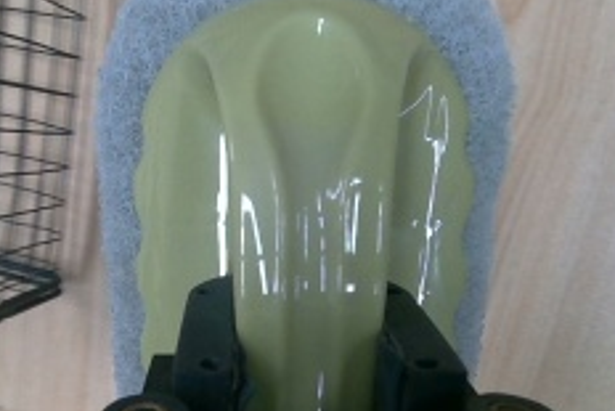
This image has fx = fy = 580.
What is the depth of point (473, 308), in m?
0.119
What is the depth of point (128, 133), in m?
0.105
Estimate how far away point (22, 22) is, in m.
0.212
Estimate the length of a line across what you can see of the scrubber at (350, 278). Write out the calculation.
Real size ≈ 7.7 cm
Edge pixels: (110, 278), (486, 278)
Size in the image = 486 − 110 = 376 px
